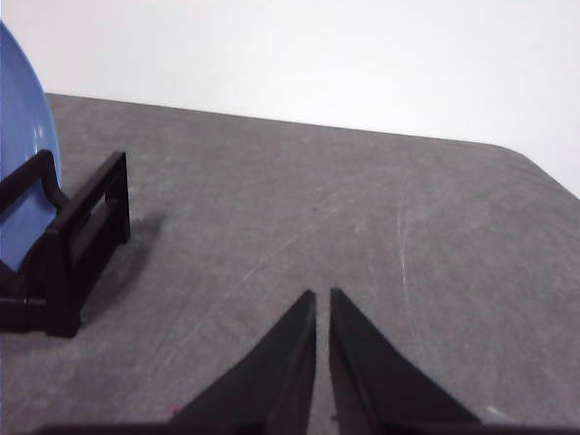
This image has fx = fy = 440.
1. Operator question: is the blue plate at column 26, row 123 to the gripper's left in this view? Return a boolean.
True
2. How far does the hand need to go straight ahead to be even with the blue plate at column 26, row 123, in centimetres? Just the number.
24.3
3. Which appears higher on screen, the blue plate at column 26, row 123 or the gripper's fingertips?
The blue plate at column 26, row 123
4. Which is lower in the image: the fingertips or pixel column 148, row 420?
Pixel column 148, row 420
